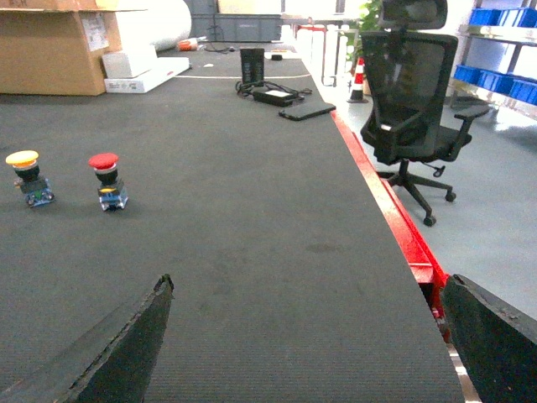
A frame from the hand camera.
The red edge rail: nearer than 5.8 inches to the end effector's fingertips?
No.
